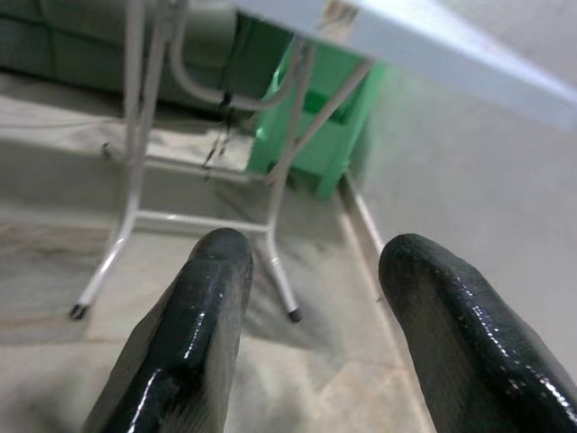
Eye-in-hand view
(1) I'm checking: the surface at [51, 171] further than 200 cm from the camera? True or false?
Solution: false
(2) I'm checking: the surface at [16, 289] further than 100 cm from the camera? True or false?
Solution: false
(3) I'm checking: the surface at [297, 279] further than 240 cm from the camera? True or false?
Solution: false
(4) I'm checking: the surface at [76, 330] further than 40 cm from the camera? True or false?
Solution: true
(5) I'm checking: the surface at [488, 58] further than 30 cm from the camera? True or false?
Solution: true
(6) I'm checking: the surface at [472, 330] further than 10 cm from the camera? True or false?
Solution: false
